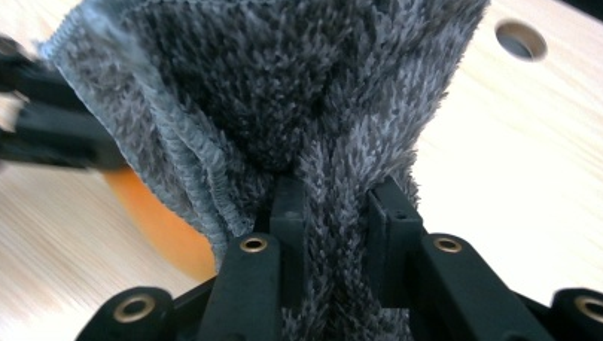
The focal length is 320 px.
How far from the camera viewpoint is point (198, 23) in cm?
6.7

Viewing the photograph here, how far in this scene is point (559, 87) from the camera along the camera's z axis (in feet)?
0.92

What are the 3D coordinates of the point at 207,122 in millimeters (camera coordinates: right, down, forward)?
(-23, -12, 80)

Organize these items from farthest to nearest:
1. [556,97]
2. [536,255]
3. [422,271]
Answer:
[556,97]
[536,255]
[422,271]

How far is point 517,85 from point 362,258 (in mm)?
269

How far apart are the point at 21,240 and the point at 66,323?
2.19 inches

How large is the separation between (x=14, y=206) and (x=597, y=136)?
41.9cm

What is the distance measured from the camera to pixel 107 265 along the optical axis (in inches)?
7.15

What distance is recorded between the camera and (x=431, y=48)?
0.263ft

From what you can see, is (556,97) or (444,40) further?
(556,97)

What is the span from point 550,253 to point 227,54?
245mm

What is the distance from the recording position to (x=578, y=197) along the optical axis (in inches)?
9.18

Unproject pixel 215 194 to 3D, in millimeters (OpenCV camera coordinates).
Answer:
(-23, 6, 88)

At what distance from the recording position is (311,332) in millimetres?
91

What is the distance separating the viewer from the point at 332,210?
3.53 inches

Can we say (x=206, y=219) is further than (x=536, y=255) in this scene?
No

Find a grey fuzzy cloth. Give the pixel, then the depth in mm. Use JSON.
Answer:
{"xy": [288, 84], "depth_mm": 77}

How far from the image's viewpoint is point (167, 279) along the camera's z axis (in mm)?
182
